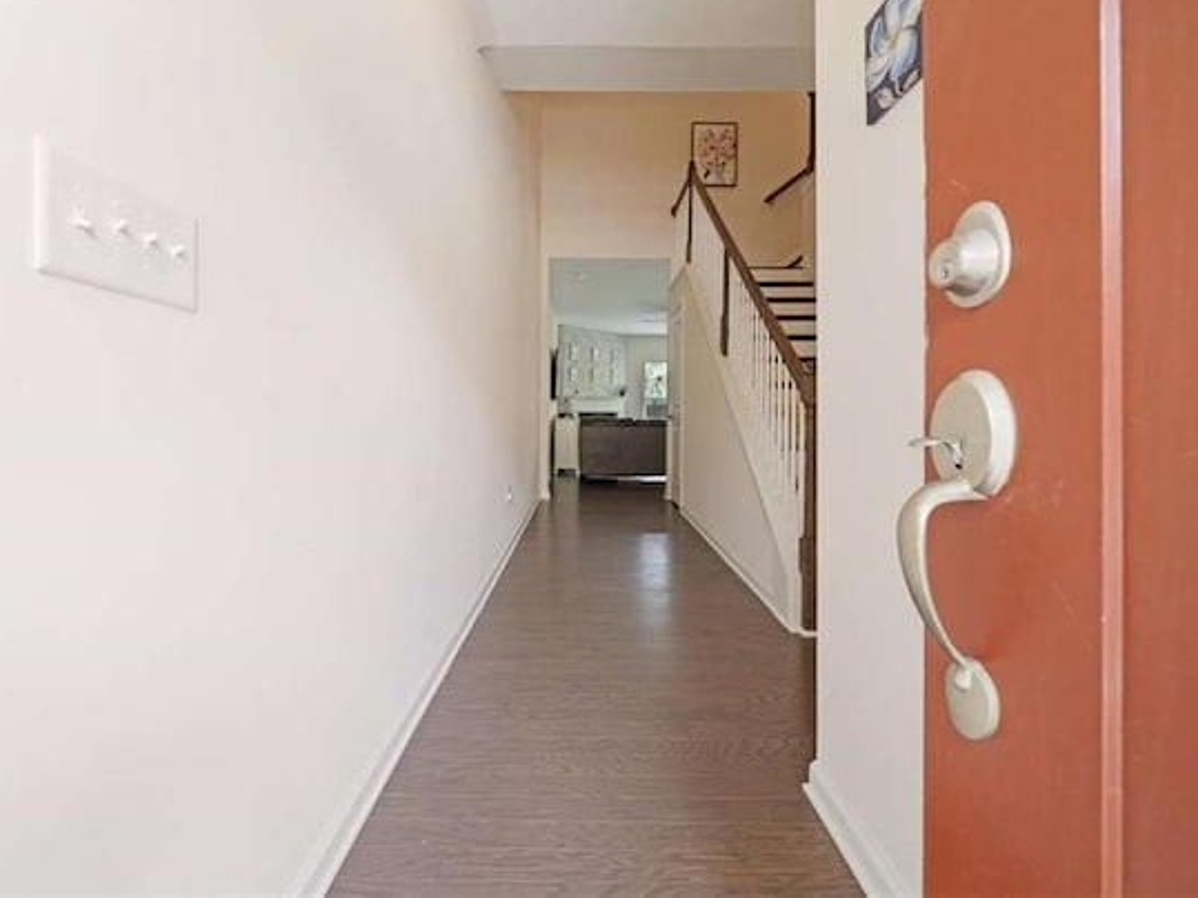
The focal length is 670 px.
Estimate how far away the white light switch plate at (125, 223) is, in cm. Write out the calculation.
Opposite edges: (32, 204), (198, 247)
Physical size ≈ 20.2 cm
Size in pixels = √((198 − 32)² + (247 − 204)²) = 171 px
Depth = focal length × physical size / size in pixels = 670 × 20.2 / 171 = 79.1 cm
